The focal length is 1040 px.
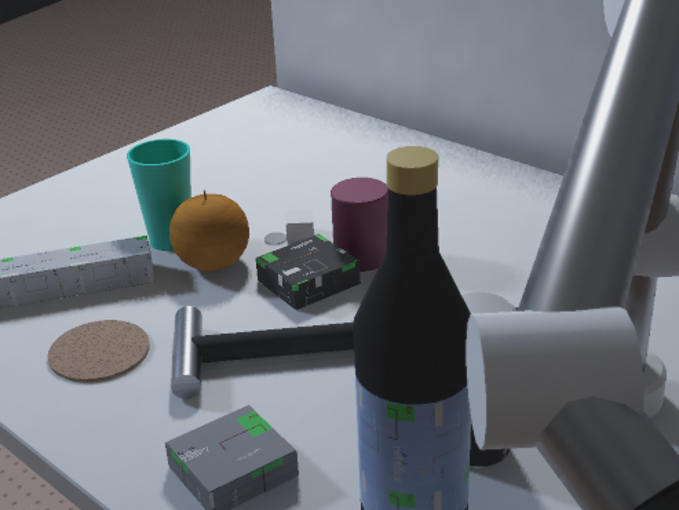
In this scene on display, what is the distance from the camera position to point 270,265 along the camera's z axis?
1.040 meters

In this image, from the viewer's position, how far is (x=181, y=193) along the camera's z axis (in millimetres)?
1100

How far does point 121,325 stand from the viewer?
100.0 centimetres

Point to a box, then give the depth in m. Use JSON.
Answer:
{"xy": [307, 270], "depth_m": 1.028}

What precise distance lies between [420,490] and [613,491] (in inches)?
10.09

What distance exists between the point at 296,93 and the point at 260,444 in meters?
0.843

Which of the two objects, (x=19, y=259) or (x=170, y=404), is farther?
(x=19, y=259)

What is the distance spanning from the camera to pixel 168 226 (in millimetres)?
1114

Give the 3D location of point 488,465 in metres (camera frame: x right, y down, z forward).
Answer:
(0.115, 0.163, 0.808)

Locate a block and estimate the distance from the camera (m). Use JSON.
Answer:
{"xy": [299, 225], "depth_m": 1.124}

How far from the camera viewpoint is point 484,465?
80.7 centimetres

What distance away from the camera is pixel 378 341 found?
636 millimetres

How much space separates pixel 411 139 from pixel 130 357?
55.2 cm

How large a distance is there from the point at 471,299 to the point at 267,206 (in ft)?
1.581

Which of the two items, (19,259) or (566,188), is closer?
(566,188)

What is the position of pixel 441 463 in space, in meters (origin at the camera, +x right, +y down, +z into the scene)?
(0.066, 0.135, 0.676)

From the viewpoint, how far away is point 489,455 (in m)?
0.804

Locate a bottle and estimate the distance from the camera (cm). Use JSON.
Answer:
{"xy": [412, 385], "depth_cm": 64.0}

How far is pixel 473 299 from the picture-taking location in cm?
77.7
